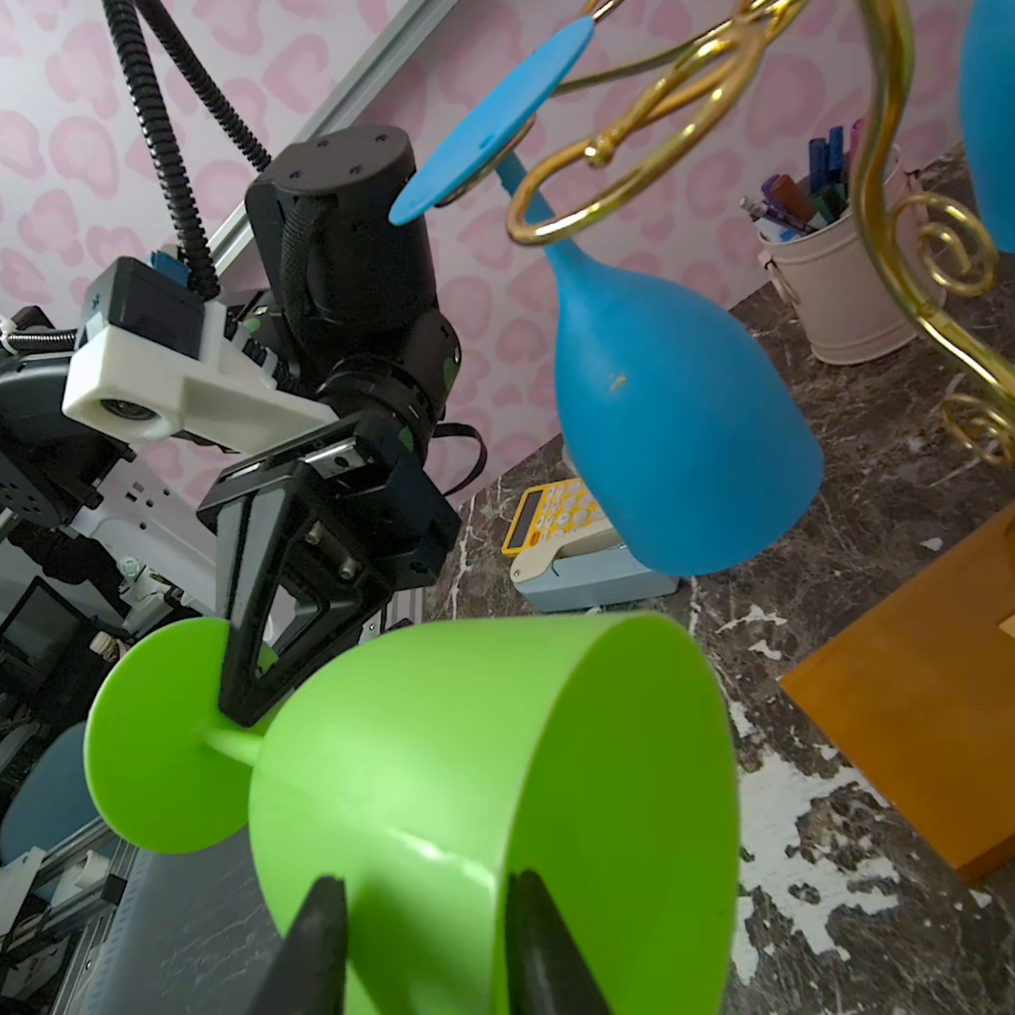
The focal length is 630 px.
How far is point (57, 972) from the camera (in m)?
0.828
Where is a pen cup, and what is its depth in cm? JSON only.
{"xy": [818, 266], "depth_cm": 46.1}
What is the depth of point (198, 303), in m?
0.222
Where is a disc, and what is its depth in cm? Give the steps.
Position in the image: (170, 793)
Endpoints: (134, 647), (212, 844)
Size in pixels = sqrt((212 - 134)^2 + (844 - 647)^2) = 212 px
Physical size ≈ 6.7 cm
Depth = focal length * physical size / size in pixels = 630 * 6.7 / 212 = 19.9 cm
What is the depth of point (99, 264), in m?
0.723
